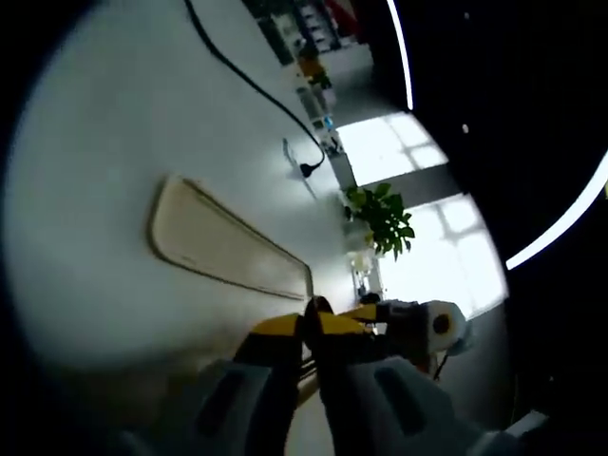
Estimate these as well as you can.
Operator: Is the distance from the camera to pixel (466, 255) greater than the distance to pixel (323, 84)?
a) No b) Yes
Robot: a
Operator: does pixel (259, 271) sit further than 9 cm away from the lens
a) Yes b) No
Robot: a
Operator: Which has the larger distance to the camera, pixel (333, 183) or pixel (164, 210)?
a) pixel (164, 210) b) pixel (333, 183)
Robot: b
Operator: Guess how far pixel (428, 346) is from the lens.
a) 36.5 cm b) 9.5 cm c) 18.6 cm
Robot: c
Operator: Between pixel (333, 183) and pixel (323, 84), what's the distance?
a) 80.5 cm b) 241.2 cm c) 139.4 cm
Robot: b
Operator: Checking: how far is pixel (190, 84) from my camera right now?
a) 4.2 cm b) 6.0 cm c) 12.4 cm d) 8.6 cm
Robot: c
